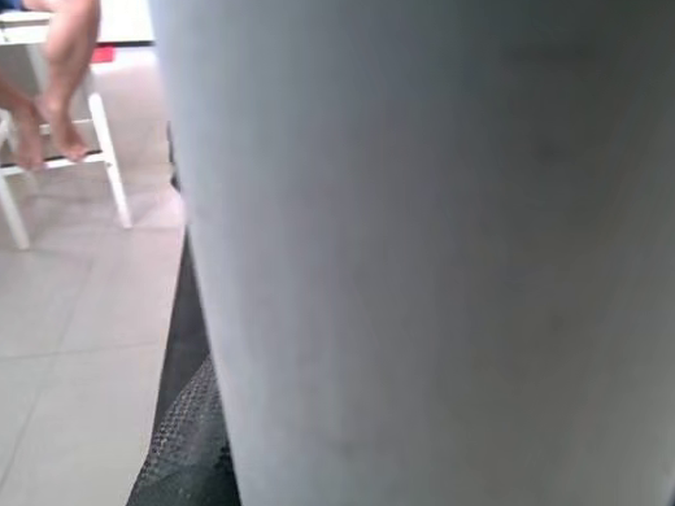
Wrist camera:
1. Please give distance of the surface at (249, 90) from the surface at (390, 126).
Around 1.3 centimeters
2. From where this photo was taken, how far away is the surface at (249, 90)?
Around 4.5 centimeters
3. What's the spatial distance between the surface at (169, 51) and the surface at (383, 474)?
Around 5.0 centimeters
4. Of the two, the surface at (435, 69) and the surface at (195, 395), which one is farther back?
The surface at (195, 395)
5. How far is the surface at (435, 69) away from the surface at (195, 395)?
Around 5.2 centimeters
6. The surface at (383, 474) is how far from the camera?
Around 5.9 centimeters
